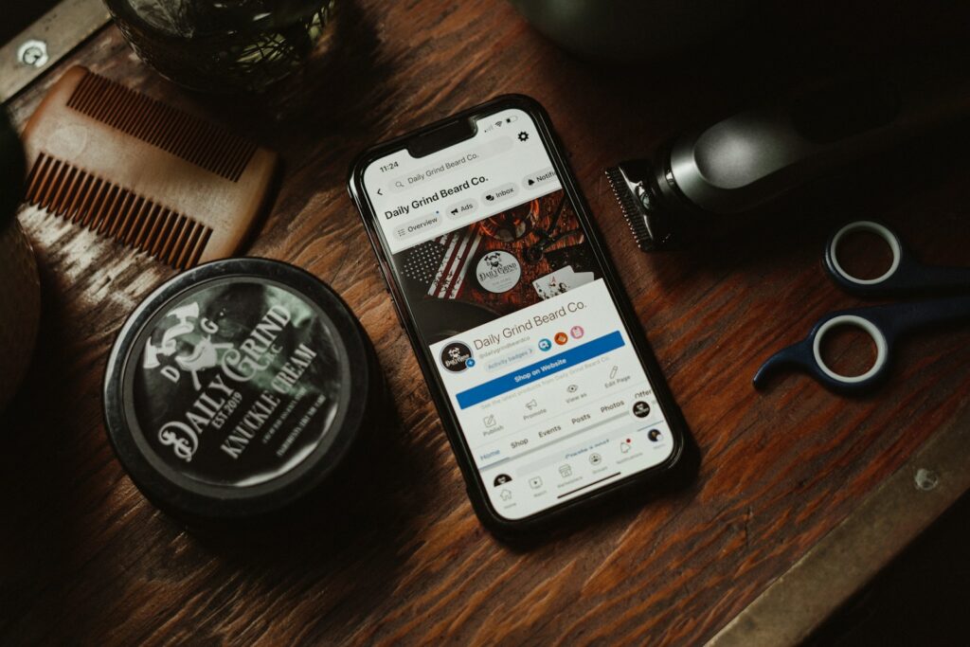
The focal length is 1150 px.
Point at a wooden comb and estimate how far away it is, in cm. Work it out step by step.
Pixel: (144, 171)
Endpoints: (27, 123), (256, 214)
Span in pixels = √((256 - 27)² + (214 - 123)²) = 246 px
Physical span ≈ 8.6 cm
Depth = focal length · physical span / span in pixels = 1150 · 8.6 / 246 = 40.2 cm
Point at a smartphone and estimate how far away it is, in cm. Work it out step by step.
Pixel: (515, 316)
Endpoints: (438, 122), (593, 502)
Span in pixels = √((593 - 438)² + (502 - 122)²) = 410 px
Physical span ≈ 14.2 cm
Depth = focal length · physical span / span in pixels = 1150 · 14.2 / 410 = 39.8 cm
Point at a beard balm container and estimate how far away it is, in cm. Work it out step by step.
Pixel: (240, 390)
Endpoints: (119, 459), (358, 322)
Span in pixels = √((358 - 119)² + (459 - 322)²) = 275 px
Physical span ≈ 8.6 cm
Depth = focal length · physical span / span in pixels = 1150 · 8.6 / 275 = 36.0 cm
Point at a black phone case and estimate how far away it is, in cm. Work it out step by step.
Pixel: (433, 377)
Endpoints: (444, 121), (588, 510)
Span in pixels = √((588 - 444)² + (510 - 121)²) = 415 px
Physical span ≈ 14.1 cm
Depth = focal length · physical span / span in pixels = 1150 · 14.1 / 415 = 39.1 cm
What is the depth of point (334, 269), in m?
0.406
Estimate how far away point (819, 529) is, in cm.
38.5
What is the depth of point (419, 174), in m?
0.407
